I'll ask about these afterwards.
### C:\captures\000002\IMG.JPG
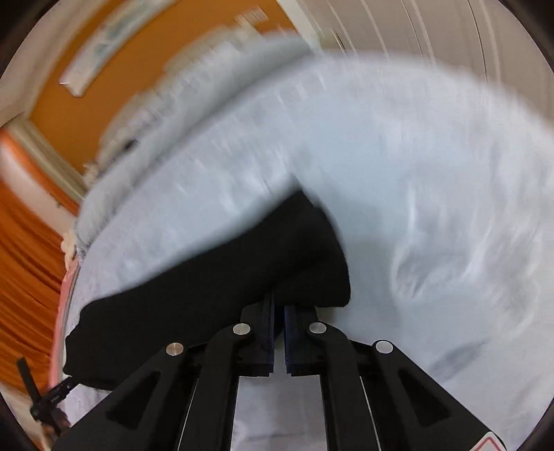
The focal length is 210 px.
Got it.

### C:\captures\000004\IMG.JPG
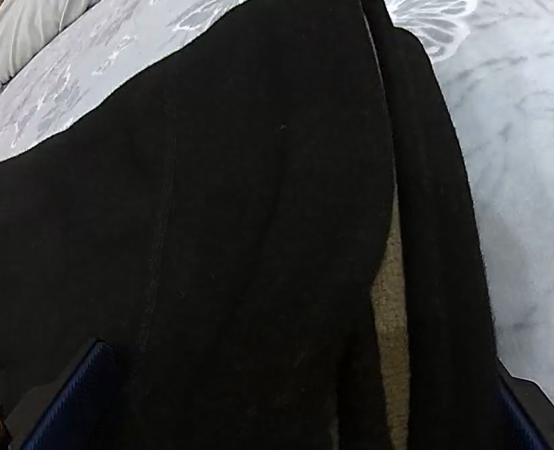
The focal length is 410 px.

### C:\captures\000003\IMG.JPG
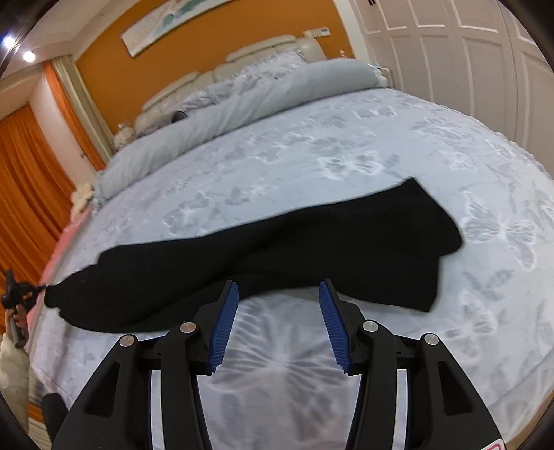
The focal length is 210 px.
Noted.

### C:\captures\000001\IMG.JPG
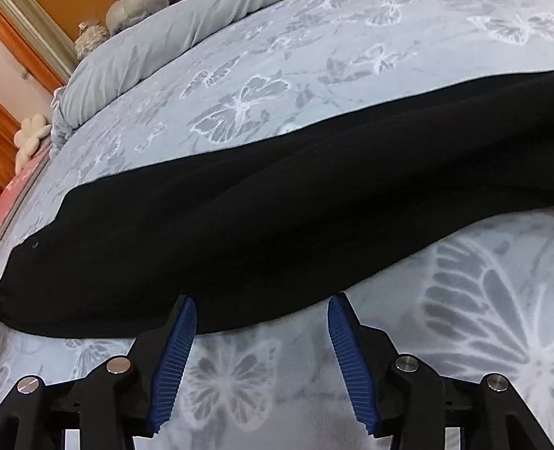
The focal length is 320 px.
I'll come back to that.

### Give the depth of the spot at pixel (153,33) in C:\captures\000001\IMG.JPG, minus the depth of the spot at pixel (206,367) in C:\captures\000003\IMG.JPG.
81.0 cm

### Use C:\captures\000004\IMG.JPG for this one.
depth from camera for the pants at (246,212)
11.3 cm

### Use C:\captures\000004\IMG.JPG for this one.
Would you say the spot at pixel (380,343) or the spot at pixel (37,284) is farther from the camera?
The spot at pixel (37,284)

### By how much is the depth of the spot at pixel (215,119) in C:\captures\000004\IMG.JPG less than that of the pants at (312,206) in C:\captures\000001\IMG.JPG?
4.8 cm

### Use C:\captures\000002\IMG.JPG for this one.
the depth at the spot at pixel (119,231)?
63.0 cm

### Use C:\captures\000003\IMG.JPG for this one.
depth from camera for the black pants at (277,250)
25.7 cm

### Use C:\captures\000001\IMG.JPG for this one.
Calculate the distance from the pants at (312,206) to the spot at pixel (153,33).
102.5 cm

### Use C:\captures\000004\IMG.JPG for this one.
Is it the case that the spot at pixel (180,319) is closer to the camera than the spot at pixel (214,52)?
Yes

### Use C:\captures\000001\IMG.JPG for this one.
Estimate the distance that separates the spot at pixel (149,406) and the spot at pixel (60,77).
243.3 cm

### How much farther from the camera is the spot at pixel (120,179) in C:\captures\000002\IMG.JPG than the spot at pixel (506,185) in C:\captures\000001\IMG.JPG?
71.2 cm

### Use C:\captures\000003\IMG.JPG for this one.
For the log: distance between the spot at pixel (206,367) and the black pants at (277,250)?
19.9 cm

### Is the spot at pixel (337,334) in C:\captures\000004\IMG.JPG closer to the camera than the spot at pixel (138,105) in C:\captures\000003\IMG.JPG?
Yes

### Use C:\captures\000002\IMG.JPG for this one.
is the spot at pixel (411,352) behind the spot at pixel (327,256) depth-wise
No

